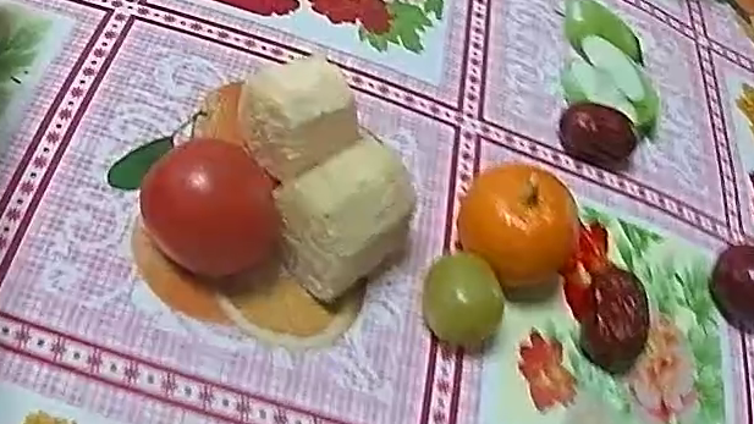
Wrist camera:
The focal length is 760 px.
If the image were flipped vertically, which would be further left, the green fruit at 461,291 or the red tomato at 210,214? the red tomato
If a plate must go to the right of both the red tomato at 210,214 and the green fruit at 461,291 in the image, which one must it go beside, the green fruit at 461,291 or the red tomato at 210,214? the green fruit
